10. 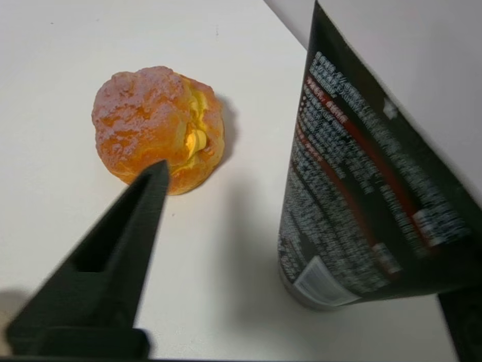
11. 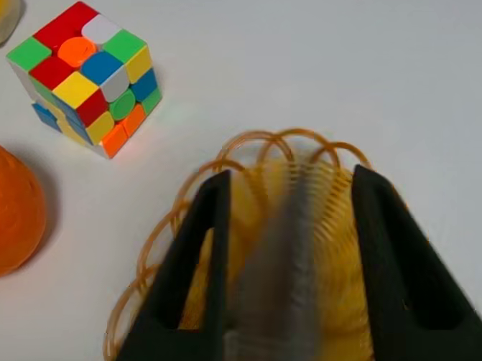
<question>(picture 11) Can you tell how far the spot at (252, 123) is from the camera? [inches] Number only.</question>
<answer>12.6</answer>
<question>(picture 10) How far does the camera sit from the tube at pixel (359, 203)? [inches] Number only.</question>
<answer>2.9</answer>
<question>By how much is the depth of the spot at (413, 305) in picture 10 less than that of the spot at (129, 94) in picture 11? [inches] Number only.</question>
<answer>4.2</answer>
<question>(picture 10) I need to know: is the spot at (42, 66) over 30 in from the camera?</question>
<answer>No.</answer>
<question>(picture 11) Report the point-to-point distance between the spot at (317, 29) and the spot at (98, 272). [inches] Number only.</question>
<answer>9.5</answer>
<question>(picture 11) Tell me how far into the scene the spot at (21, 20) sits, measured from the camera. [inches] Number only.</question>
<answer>14.0</answer>
